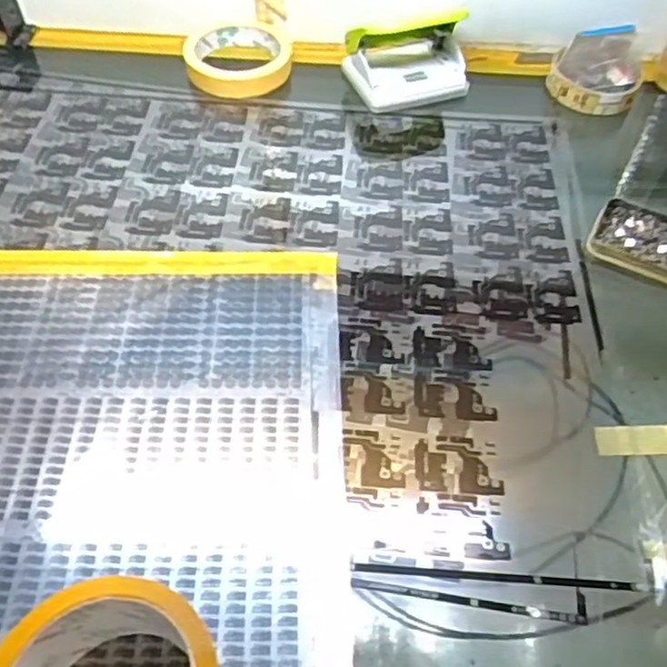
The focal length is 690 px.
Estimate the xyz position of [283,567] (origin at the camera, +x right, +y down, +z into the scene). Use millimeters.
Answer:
(-26, 125, 371)

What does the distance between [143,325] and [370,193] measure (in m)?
0.215

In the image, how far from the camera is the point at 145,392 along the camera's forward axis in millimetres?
436

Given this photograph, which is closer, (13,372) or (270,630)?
(270,630)

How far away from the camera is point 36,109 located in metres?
0.614

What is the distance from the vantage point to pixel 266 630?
35.1 centimetres

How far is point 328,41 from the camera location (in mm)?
697

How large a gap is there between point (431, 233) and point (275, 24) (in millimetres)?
299

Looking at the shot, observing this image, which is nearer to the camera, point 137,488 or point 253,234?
point 137,488

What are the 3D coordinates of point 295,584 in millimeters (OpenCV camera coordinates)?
(-20, 132, 364)

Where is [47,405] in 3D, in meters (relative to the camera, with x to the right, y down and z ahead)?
(-0.176, 0.045, 0.428)

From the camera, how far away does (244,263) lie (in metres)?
0.508

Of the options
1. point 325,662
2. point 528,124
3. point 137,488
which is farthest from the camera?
point 528,124

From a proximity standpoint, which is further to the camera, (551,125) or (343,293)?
(551,125)

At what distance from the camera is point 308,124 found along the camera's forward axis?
2.014ft

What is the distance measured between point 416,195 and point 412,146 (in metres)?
0.065

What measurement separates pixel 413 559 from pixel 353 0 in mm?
538

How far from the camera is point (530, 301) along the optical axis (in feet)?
1.632

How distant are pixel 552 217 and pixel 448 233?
0.292 feet

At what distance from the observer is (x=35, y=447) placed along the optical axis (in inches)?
16.14

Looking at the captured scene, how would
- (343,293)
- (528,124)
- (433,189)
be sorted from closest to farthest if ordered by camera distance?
(343,293) < (433,189) < (528,124)

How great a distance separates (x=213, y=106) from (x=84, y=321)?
0.849ft

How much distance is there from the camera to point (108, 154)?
58.0 centimetres
